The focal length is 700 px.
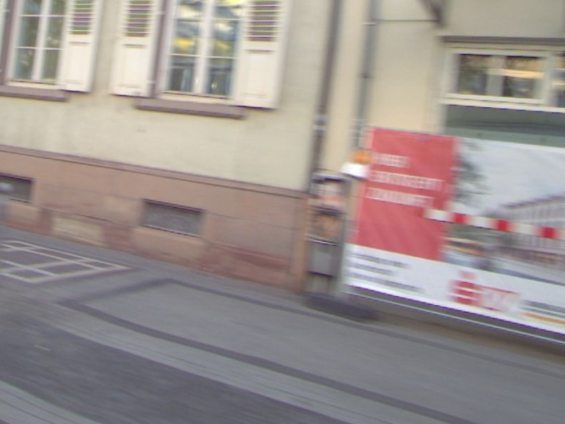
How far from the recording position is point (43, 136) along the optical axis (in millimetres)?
10226

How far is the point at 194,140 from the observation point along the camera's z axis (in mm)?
9394

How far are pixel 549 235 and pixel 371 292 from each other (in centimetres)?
194

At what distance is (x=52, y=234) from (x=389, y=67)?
17.1 feet

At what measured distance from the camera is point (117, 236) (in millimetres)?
9648

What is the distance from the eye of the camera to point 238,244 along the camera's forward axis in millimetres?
9097

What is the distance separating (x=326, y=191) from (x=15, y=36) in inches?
228

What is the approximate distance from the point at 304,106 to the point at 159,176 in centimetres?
217

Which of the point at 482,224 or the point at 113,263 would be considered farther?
the point at 113,263

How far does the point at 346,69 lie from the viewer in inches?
343

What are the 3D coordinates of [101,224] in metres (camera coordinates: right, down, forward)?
(-2.54, 0.18, 9.73)

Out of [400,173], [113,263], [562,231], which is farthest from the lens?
[113,263]

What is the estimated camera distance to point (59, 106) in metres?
10.1

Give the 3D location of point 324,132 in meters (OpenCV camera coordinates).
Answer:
(0.49, -0.93, 8.79)

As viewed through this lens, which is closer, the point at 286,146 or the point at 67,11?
the point at 286,146

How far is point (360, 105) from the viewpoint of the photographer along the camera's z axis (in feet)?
28.1

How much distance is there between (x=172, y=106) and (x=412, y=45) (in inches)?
124

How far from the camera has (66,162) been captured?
9988mm

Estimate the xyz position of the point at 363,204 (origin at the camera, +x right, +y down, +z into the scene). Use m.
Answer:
(0.86, -0.09, 8.22)

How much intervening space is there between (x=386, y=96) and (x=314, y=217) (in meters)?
1.61

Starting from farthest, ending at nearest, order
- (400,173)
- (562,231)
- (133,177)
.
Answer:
(133,177), (400,173), (562,231)

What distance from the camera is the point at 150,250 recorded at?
375 inches

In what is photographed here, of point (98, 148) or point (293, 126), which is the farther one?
point (98, 148)
